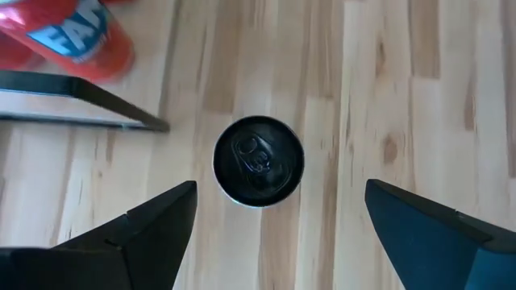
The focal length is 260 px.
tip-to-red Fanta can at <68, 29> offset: Left: 143mm, up: 71mm, forward: 99mm
